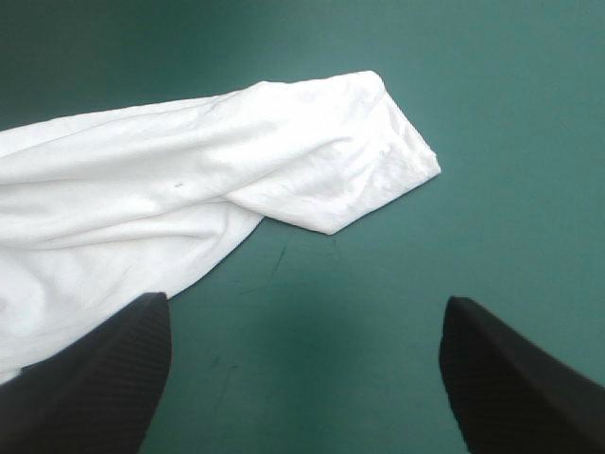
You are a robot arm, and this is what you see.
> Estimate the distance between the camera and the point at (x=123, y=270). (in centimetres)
32.3 cm
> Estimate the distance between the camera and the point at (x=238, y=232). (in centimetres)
32.8 cm
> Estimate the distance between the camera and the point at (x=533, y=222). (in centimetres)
33.2 cm
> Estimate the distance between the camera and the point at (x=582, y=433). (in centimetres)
6.5 cm
